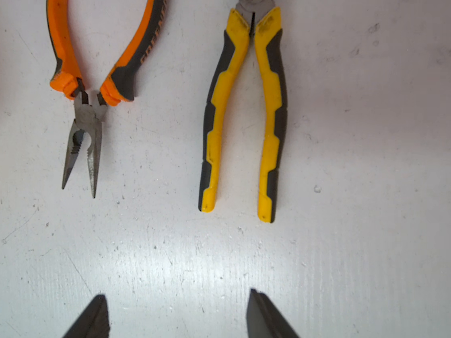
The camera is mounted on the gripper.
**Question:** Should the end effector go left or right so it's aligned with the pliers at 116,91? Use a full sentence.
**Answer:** Relative to the gripper, the pliers at 116,91 is on the left.

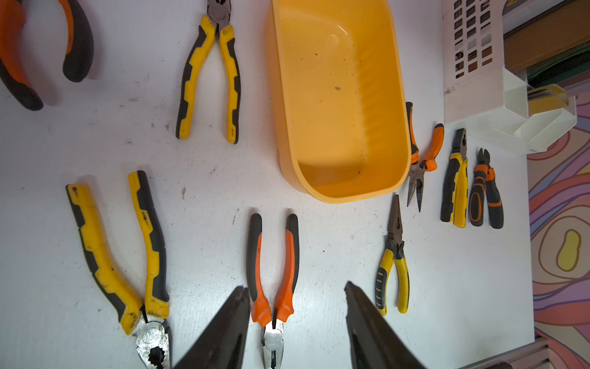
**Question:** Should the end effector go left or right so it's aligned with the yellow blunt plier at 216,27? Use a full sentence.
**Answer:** Relative to the gripper, the yellow blunt plier at 216,27 is on the left.

